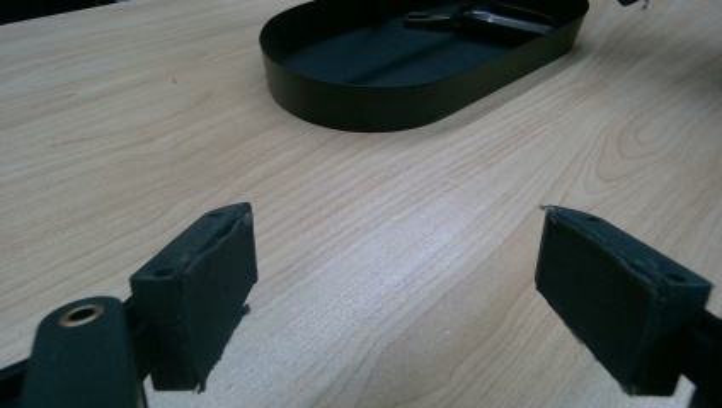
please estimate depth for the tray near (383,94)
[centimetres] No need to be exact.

About 21 centimetres from the camera.

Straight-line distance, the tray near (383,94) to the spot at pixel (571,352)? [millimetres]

That's roughly 151 millimetres.

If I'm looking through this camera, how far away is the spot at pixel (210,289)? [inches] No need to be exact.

That's 3 inches.

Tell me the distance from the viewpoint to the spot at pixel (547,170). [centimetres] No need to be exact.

Depth: 20 centimetres.

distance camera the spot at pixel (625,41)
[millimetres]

It's about 323 millimetres away.

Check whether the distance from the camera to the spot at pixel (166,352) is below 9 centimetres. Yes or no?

yes

